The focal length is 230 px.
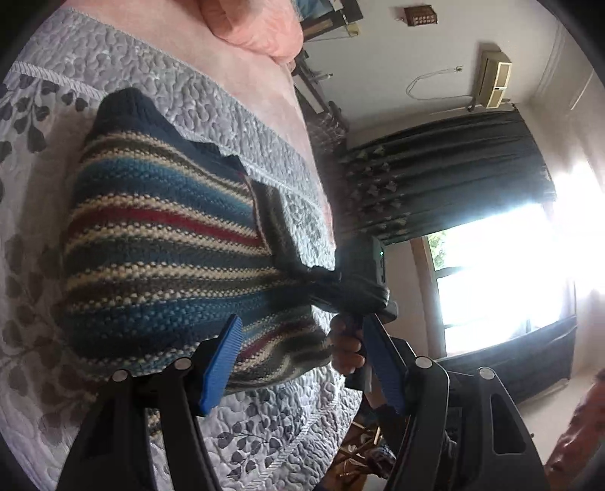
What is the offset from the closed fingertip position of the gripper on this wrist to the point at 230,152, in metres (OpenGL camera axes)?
(-0.111, 0.196, -0.191)

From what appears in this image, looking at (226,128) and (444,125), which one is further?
(444,125)

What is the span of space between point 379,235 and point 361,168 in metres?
0.770

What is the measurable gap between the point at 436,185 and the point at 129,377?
248.3 cm

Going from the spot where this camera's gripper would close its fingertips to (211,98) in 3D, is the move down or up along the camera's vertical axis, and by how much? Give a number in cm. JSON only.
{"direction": "up", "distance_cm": 29.4}

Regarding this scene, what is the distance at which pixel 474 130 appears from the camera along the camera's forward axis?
173.3 centimetres

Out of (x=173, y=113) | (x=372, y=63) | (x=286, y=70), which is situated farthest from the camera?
(x=372, y=63)

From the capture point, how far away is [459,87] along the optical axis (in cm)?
149.7

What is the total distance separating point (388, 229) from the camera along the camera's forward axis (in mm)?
2135

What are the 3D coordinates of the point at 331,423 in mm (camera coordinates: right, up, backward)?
(60, -350, -389)

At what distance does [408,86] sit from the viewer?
160.0cm

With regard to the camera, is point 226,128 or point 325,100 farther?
point 325,100

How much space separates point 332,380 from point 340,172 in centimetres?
230.9

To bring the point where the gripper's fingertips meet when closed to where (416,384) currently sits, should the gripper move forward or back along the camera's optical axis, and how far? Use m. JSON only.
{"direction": "back", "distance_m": 0.062}

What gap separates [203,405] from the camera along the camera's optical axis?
62 mm

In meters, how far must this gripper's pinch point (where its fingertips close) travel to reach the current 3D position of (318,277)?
0.119

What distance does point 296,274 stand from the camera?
253mm

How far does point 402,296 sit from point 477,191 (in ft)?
4.482

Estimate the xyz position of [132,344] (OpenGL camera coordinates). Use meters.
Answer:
(-0.099, -0.052, -0.102)

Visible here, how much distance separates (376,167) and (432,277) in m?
1.277

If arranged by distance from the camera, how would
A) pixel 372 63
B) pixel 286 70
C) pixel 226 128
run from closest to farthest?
1. pixel 226 128
2. pixel 286 70
3. pixel 372 63

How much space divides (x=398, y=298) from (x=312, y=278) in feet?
7.231

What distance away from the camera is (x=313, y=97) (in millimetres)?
1351

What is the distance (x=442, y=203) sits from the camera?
1.935 meters

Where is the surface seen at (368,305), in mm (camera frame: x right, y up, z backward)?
(75, -55, -248)

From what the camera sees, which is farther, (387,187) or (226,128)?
(387,187)

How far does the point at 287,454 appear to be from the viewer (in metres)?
0.255
